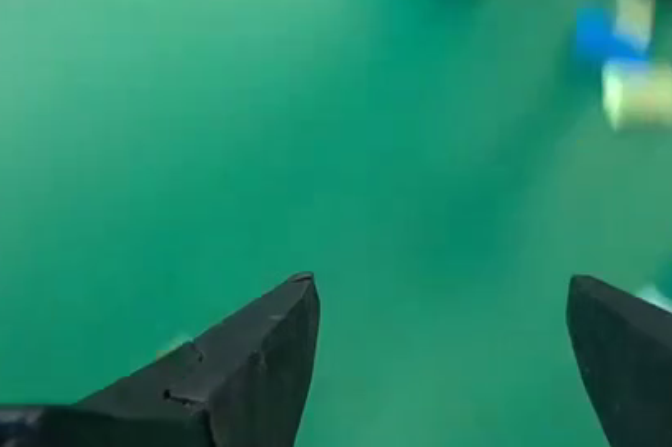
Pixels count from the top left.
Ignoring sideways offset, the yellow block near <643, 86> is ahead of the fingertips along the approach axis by 0.359 metres.
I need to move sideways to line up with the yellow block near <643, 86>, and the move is 0.196 metres to the right.
